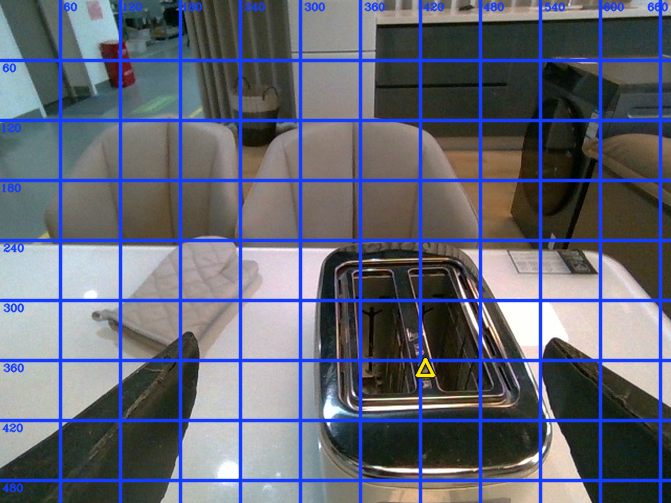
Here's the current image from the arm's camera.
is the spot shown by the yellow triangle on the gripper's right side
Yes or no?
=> Yes
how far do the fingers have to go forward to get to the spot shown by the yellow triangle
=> ~14.2 centimetres
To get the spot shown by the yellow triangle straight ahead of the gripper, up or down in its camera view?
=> Down
